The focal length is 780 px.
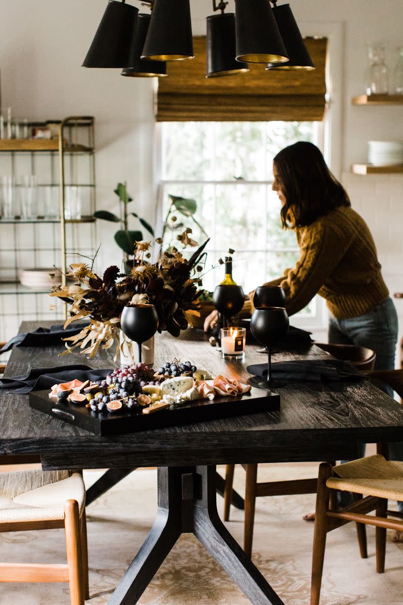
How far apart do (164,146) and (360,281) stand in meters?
2.13

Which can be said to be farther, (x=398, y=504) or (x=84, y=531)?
(x=398, y=504)

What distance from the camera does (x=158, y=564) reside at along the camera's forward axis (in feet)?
7.17

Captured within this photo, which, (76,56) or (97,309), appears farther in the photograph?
(76,56)

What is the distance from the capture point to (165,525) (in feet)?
7.21

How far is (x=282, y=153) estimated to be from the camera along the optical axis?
3.17 m

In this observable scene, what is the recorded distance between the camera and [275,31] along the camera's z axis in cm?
221

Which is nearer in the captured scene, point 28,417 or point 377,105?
point 28,417

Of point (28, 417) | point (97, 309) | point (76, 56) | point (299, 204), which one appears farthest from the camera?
point (76, 56)

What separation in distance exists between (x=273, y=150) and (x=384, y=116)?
716 mm

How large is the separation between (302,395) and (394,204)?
10.2 feet

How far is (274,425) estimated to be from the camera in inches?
72.4

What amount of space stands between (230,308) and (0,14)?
9.26 feet

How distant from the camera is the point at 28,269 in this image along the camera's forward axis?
4625 mm

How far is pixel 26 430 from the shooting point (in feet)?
5.92

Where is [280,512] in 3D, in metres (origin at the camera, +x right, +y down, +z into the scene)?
(0.34, 0.90, 3.33)

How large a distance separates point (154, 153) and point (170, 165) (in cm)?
16

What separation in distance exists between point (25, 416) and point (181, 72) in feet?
10.7

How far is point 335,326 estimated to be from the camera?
135 inches

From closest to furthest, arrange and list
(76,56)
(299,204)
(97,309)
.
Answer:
1. (97,309)
2. (299,204)
3. (76,56)

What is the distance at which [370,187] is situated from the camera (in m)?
4.93

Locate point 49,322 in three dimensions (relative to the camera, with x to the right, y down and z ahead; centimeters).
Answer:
(-70, 9, 356)

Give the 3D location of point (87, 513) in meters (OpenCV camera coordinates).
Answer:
(-0.48, 0.90, 3.29)
